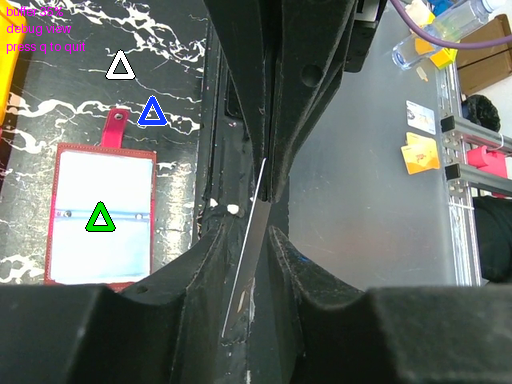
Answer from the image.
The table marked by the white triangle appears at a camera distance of 384 millimetres.
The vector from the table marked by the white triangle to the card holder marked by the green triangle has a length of 190 millimetres.
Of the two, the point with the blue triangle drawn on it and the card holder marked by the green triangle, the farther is the point with the blue triangle drawn on it.
